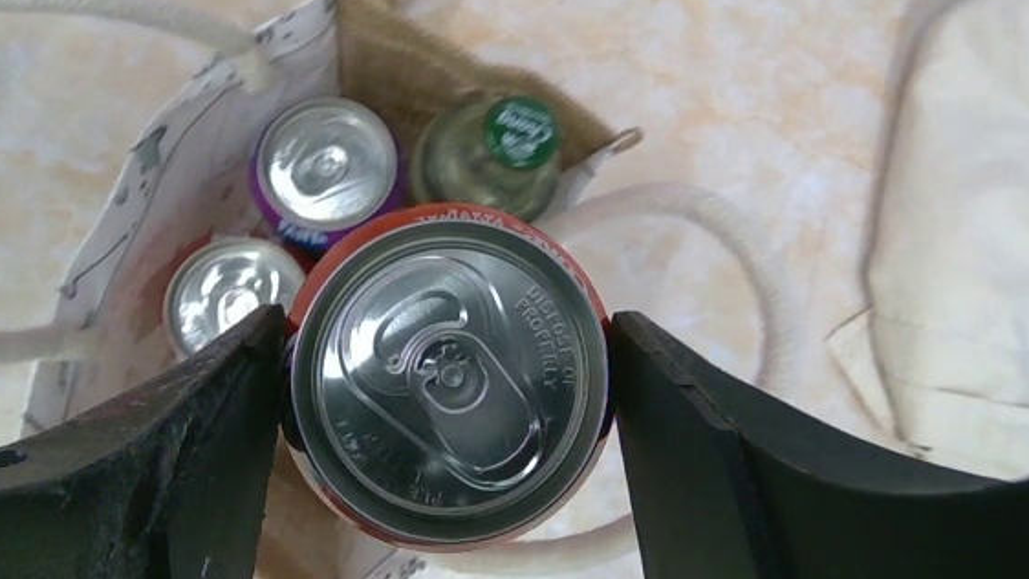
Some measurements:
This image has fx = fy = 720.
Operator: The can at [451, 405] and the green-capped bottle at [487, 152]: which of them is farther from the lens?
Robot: green-capped bottle
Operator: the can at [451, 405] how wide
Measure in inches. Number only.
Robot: 2.2
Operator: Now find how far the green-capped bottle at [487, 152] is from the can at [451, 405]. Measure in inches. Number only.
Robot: 5.5
